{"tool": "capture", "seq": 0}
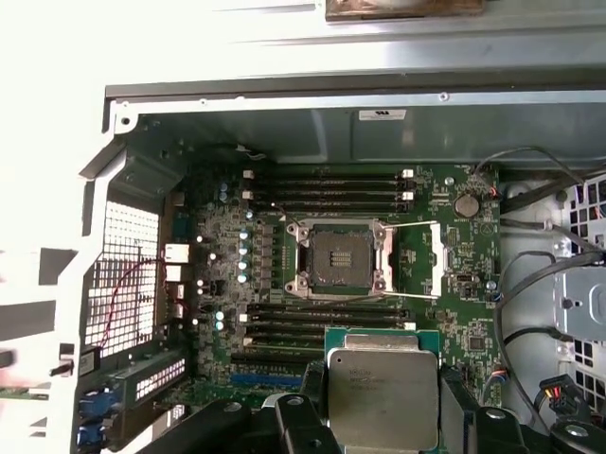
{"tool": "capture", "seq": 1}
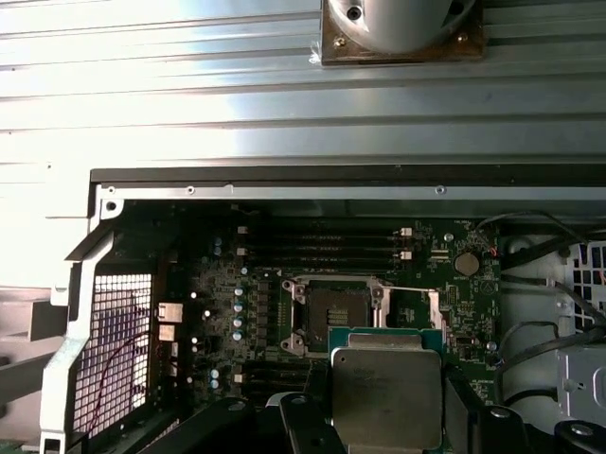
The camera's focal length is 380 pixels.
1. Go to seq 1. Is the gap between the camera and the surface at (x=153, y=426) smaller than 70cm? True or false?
true
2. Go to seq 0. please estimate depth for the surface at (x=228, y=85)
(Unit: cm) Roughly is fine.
22cm
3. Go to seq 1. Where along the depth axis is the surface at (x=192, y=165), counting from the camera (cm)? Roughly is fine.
39cm
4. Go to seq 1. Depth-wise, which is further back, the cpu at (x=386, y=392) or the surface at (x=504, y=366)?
the surface at (x=504, y=366)
